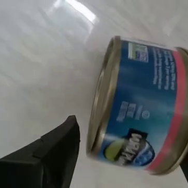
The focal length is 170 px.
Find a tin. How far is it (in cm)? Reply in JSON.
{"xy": [146, 104], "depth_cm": 7.4}
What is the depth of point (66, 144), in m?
0.079
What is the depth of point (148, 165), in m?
0.084
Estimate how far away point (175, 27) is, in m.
0.158
